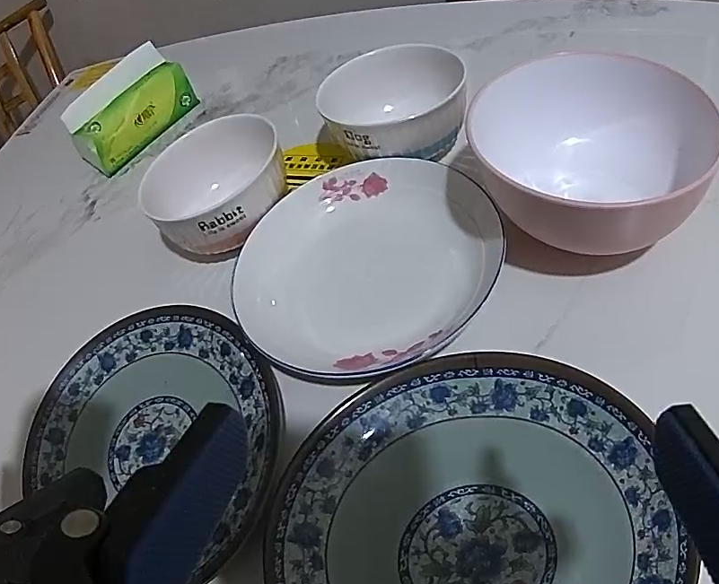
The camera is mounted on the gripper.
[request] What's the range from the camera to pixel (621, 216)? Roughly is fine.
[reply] 9 inches
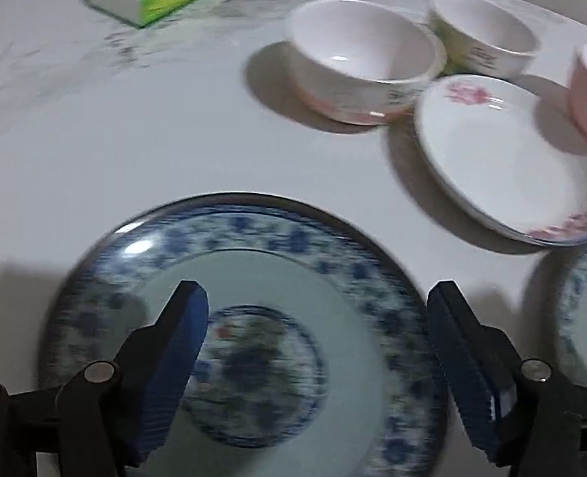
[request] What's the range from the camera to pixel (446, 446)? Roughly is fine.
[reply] 7 inches
